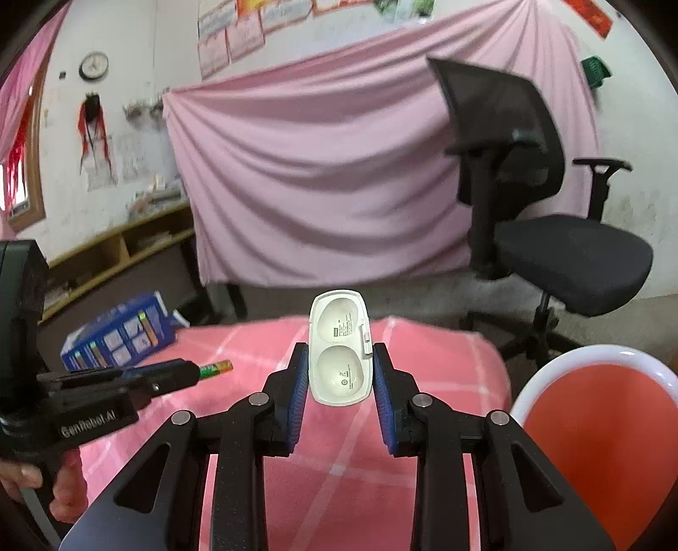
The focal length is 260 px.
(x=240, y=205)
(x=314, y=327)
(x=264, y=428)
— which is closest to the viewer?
(x=264, y=428)

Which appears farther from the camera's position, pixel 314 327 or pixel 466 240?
pixel 466 240

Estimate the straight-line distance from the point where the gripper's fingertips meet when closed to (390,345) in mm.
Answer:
159

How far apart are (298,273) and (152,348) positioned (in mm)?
816

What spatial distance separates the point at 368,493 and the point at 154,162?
66.38 inches

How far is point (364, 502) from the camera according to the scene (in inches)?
4.66

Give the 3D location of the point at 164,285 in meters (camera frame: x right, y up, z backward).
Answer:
(-0.978, -0.010, -1.252)

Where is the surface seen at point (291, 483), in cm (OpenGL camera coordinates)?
(-3.1, -13.8, -13.8)

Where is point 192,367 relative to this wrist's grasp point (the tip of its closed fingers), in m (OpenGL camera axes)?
(-0.101, -0.022, -0.025)

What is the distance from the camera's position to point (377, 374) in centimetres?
10.0

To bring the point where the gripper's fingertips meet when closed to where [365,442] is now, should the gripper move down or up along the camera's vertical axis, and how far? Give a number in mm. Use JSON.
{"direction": "down", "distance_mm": 83}

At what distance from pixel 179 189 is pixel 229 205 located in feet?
1.160

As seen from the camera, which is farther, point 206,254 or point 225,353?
point 206,254

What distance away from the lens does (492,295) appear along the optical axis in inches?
38.67

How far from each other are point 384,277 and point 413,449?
3.155 ft

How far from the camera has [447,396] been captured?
19.5cm

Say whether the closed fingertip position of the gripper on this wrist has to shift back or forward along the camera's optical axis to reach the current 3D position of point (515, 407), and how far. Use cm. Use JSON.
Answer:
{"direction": "forward", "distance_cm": 4.1}

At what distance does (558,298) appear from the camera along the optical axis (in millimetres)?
298

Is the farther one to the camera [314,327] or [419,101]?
[419,101]

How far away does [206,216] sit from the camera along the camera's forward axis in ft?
3.527

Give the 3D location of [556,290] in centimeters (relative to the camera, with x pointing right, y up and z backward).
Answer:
(34.4, -1.2, -30.0)

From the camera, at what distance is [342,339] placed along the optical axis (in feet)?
0.390

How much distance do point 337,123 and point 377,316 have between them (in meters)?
0.869

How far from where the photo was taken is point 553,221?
51.4cm

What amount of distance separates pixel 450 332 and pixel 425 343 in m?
0.049

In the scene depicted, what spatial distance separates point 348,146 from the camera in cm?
85.9

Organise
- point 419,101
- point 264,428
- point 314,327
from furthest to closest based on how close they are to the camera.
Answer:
point 419,101
point 314,327
point 264,428
